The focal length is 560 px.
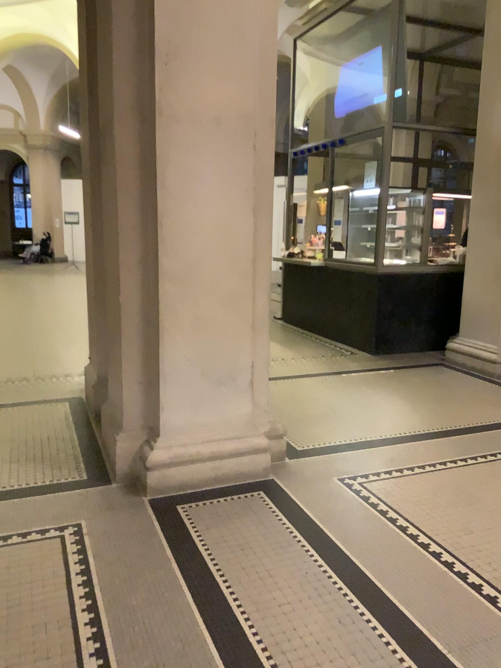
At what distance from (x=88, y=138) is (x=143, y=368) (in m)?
1.81

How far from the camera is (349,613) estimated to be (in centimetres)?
205

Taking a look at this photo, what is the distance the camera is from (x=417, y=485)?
10.0 feet

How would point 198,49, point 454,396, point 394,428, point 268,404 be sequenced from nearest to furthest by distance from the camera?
point 198,49 < point 268,404 < point 394,428 < point 454,396

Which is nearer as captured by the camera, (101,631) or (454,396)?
(101,631)

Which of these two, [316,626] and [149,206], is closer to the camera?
[316,626]

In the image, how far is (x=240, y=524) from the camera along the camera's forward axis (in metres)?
2.65

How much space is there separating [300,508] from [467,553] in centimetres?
79

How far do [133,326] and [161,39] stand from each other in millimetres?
1433

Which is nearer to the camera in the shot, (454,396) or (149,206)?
(149,206)

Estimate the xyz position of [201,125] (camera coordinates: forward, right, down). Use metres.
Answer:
(2.79, -0.24, -1.01)

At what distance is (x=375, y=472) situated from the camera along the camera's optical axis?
323 centimetres

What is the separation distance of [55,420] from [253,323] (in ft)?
5.71

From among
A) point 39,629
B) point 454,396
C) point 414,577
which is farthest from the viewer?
point 454,396

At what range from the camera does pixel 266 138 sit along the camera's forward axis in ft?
10.1

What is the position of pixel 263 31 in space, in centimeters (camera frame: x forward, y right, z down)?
(297, 8, -158)

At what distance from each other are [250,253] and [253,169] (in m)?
0.45

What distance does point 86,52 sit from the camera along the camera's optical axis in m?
3.78

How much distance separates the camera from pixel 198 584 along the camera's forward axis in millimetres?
2191

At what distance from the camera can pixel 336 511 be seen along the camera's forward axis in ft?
9.10

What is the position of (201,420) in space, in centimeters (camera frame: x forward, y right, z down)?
(306, -27, 51)

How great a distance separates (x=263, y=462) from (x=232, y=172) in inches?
63.5

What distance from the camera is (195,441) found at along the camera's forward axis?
3.04m
